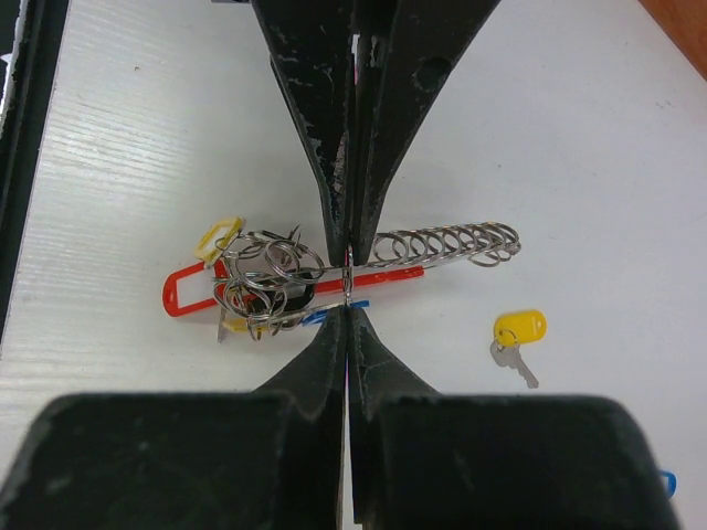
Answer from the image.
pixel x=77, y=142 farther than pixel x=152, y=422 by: 17.2 centimetres
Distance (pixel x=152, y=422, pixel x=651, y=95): 47.5 centimetres
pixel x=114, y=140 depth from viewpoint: 21.1 centimetres
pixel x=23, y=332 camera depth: 19.4 centimetres
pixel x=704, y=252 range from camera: 40.3 centimetres
